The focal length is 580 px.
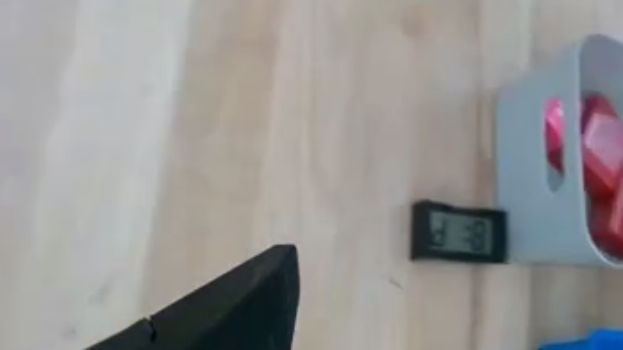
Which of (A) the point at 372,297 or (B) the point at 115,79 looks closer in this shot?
(B) the point at 115,79

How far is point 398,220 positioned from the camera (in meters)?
0.334

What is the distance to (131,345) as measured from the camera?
0.073 meters

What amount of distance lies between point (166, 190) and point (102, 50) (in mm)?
71

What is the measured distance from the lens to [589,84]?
0.379 meters

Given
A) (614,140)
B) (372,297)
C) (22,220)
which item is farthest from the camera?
(614,140)

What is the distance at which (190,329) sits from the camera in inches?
3.00

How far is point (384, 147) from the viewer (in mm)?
339

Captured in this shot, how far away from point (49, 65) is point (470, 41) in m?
0.248

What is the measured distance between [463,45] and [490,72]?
0.089ft

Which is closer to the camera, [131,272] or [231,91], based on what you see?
[131,272]

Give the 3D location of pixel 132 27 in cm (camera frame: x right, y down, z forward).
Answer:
(-8.4, -7.1, 29.6)

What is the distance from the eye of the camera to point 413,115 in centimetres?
35.2

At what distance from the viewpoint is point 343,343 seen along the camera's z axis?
30.7cm

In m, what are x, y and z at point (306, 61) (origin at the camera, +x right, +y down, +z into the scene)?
(-0.002, -0.064, 0.329)

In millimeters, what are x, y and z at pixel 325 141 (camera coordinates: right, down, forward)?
(9, -18, 325)

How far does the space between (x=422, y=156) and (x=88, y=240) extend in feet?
0.603

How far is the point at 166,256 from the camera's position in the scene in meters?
0.283

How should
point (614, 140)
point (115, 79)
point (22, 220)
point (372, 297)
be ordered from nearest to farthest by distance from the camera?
point (22, 220) < point (115, 79) < point (372, 297) < point (614, 140)

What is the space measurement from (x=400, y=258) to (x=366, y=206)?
36 mm

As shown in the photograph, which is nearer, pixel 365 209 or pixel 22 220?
pixel 22 220

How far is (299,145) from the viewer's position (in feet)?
1.046

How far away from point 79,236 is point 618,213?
322 millimetres
